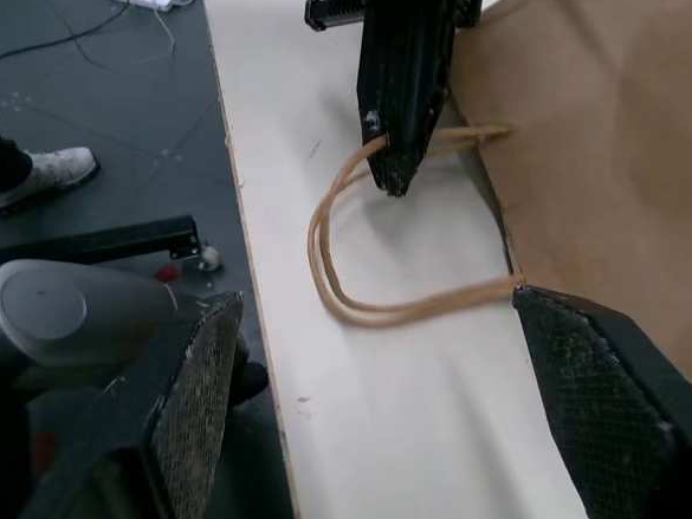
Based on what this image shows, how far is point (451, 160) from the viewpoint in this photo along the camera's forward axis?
0.237 metres

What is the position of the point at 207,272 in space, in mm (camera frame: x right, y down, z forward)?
(-334, 31, 1119)

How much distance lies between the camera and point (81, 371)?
0.331m

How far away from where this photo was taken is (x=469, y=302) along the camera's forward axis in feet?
0.657

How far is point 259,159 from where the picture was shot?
24.1cm

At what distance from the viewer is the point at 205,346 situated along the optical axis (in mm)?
79

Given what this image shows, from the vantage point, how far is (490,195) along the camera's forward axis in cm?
22.7

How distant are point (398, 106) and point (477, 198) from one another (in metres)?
0.062

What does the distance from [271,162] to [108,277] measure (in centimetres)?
21.1

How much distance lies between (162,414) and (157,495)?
1.1 cm

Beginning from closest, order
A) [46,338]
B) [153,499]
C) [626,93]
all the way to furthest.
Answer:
[153,499], [626,93], [46,338]

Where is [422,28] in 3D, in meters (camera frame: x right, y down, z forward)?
(0.030, -0.091, 0.185)

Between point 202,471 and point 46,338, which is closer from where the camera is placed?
point 202,471

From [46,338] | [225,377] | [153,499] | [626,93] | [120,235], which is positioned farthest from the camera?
[120,235]

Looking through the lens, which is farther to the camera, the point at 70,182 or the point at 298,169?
the point at 70,182

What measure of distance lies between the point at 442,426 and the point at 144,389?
14.2 cm

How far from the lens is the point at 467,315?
0.200 metres

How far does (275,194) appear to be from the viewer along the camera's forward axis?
22.8 centimetres

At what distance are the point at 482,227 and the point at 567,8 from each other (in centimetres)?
10.1

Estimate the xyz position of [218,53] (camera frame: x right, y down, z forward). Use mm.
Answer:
(-79, -127, 285)

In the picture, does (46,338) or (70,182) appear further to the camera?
(70,182)

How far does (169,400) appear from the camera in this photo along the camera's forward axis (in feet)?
0.207

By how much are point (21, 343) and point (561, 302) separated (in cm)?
32.3
